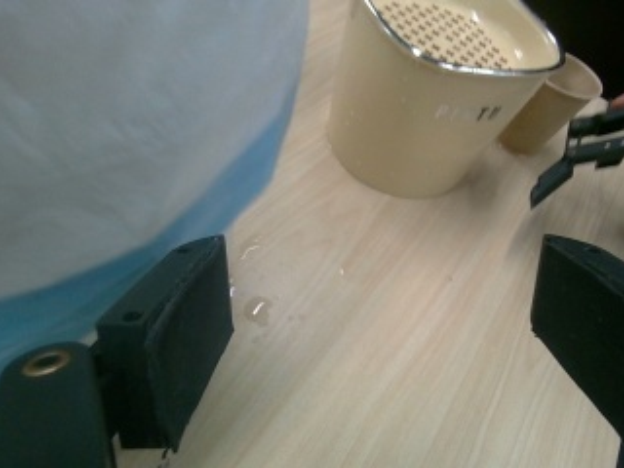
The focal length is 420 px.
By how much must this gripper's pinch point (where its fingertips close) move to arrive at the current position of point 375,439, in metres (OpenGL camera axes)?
(0.019, -0.112, -0.129)

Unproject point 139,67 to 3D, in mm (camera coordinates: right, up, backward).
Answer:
(-30, 29, -75)

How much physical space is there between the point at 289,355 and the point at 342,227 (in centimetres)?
10.9

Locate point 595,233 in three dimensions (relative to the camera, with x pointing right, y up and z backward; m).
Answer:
(0.262, 0.001, -0.372)

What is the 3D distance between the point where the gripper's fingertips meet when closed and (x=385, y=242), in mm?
215

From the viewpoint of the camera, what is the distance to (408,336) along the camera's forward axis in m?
0.281

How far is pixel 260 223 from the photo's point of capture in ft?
1.026

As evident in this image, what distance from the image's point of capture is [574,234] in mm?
365

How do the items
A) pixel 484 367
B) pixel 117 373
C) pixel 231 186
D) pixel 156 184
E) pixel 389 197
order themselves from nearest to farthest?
pixel 117 373
pixel 156 184
pixel 231 186
pixel 484 367
pixel 389 197

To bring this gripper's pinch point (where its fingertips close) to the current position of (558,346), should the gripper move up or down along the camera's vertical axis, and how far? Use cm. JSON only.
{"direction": "down", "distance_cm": 1.7}

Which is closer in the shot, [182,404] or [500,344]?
[182,404]

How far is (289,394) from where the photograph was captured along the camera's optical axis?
9.76 inches

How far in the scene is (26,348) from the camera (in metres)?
0.089

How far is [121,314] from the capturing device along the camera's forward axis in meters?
0.067

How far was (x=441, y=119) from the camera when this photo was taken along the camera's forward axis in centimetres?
28.1

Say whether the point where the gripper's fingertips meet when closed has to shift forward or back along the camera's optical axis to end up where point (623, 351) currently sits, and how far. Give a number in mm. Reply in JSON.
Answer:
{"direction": "back", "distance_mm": 43}

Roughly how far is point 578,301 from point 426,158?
249mm

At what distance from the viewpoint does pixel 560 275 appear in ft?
0.279

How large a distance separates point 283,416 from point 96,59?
0.710ft

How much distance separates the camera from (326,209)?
13.03 inches

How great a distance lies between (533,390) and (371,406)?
0.377 ft

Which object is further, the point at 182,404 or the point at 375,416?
the point at 375,416

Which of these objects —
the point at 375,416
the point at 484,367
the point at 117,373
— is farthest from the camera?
the point at 484,367

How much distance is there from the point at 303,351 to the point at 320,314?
0.028 m

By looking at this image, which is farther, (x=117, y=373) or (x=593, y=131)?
(x=593, y=131)

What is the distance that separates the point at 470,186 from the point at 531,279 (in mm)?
99

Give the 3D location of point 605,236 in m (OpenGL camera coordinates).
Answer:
(0.271, -0.003, -0.372)
